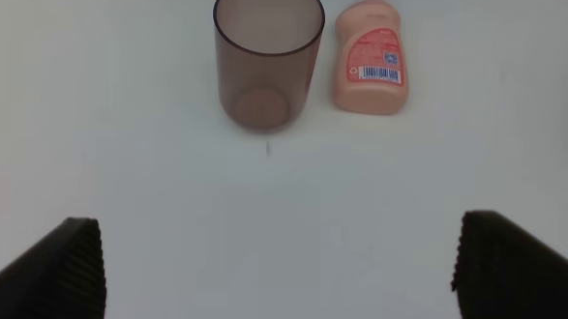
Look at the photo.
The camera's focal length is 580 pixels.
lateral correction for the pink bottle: Right
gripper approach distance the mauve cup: 262 millimetres
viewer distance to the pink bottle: 416 millimetres
